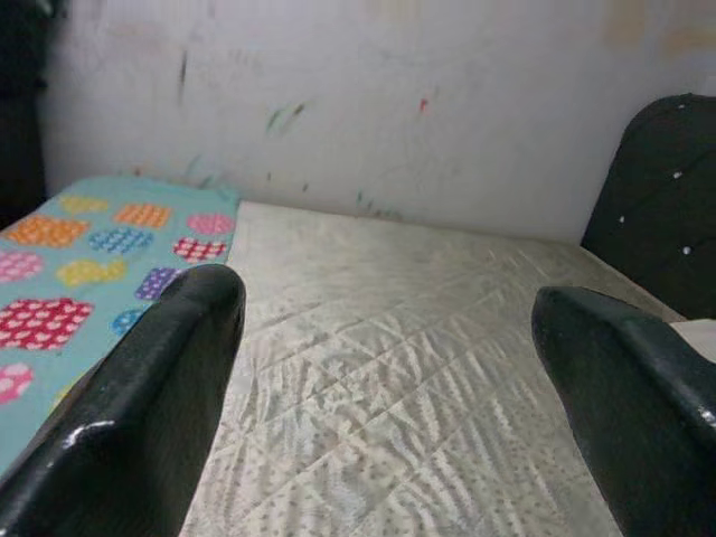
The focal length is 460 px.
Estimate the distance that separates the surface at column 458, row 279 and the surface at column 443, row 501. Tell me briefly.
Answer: Somewhere around 67.7 cm.
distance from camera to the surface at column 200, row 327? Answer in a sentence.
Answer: It's roughly 7.5 cm from the lens.
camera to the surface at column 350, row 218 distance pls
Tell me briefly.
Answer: 142.4 cm or so.
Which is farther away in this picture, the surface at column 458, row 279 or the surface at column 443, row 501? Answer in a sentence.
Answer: The surface at column 458, row 279 is more distant.
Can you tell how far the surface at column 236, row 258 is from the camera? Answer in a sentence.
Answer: I'd say 102.2 cm.
